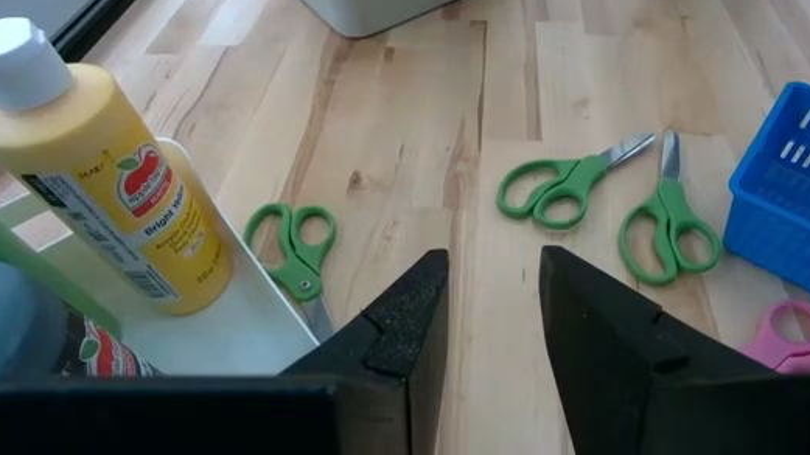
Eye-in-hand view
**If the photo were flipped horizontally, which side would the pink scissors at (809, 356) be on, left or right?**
left

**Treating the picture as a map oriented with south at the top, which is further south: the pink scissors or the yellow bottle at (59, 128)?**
the yellow bottle

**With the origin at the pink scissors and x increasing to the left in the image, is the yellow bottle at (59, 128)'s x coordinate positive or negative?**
positive

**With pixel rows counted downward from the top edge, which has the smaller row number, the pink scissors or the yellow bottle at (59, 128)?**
the yellow bottle

